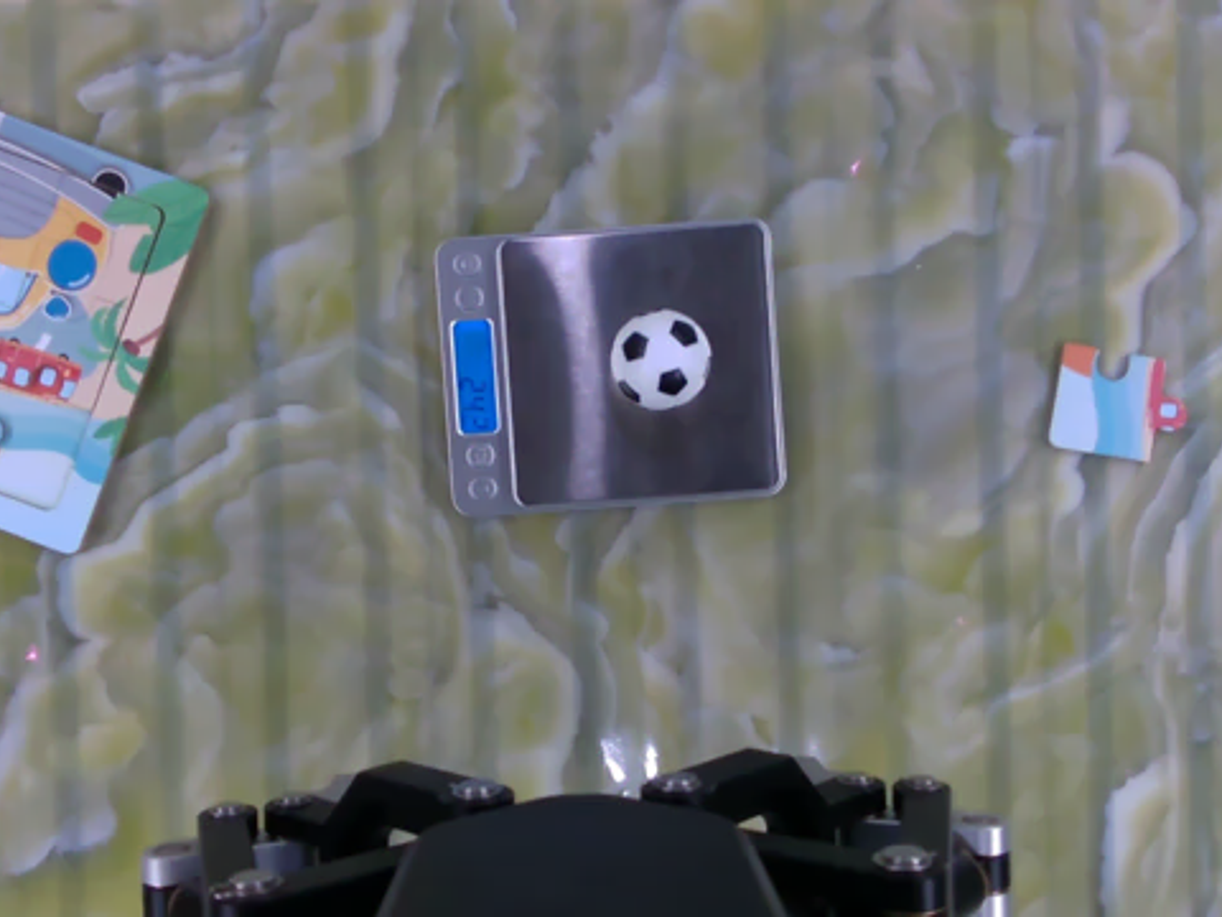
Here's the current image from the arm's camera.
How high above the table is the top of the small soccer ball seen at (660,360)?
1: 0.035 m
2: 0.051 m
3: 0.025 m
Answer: 2
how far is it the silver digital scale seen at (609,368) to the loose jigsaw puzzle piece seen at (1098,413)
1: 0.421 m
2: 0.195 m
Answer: 2
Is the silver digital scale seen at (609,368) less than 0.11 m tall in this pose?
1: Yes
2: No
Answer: 1
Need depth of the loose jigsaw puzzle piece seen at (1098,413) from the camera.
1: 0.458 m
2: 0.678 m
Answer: 1
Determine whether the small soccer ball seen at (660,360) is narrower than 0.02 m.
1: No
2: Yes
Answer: 1
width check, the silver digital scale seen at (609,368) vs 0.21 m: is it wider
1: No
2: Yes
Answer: 1
